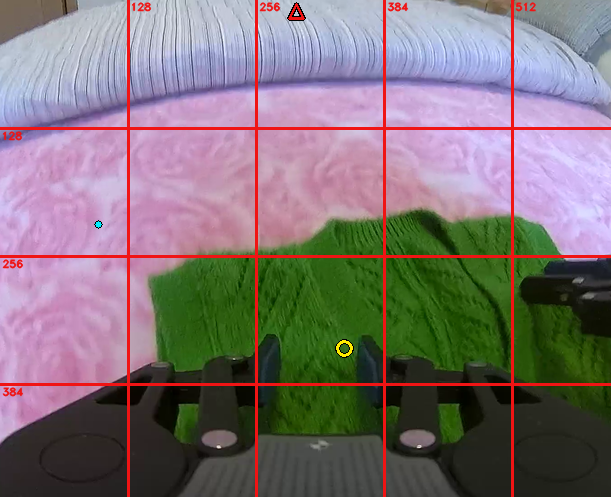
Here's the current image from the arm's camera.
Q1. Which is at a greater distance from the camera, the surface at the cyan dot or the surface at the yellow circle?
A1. the surface at the cyan dot

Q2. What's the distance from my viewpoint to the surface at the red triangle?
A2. 457 millimeters

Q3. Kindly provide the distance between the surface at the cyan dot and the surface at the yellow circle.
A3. 214 millimeters

